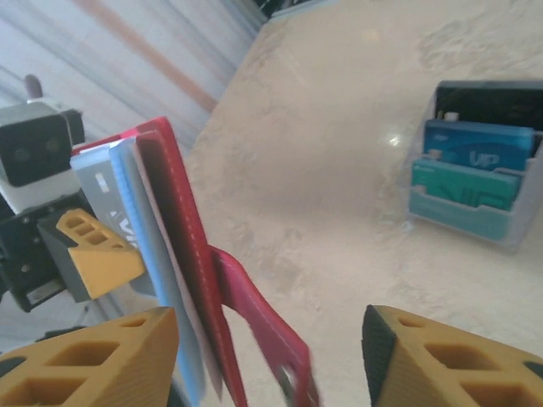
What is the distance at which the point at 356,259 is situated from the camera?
0.37 metres

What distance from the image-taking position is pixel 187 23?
756 mm

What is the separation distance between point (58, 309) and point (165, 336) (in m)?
0.78

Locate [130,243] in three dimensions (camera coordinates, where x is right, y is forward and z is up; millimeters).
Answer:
(-82, 195, -25)

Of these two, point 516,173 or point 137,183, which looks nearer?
point 137,183

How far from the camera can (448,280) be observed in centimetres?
30.1

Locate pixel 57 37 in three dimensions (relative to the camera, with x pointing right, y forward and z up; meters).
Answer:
(-0.393, 0.614, 0.303)

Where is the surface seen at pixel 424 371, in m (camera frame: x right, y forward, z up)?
(0.028, 0.061, -0.031)

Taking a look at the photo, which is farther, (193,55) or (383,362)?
(193,55)

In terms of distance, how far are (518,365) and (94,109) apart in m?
0.77

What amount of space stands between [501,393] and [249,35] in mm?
923

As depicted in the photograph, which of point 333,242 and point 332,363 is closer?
point 332,363

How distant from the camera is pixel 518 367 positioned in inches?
2.41

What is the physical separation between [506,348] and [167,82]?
804mm

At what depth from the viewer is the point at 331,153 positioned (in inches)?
18.43

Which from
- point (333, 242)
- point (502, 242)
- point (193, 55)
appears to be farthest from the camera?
point (193, 55)

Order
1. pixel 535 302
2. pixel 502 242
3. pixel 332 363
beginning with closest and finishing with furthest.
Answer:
pixel 535 302 → pixel 502 242 → pixel 332 363

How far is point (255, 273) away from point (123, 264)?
28.0 centimetres

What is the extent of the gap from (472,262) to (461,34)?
297mm

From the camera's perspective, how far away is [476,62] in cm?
38.3

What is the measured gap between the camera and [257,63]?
2.430 ft

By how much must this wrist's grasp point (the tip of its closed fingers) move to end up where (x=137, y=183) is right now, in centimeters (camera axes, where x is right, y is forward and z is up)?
(-4.8, 2.5, 4.0)

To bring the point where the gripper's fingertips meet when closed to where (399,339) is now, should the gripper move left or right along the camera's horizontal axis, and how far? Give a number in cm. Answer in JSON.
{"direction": "right", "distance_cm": 2.7}

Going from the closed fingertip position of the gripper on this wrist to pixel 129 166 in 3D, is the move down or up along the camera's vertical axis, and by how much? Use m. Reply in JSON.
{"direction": "up", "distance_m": 0.046}

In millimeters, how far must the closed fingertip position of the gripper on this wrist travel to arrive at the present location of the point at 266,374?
325

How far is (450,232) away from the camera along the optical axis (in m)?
0.32

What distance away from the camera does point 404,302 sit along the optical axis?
0.32 meters
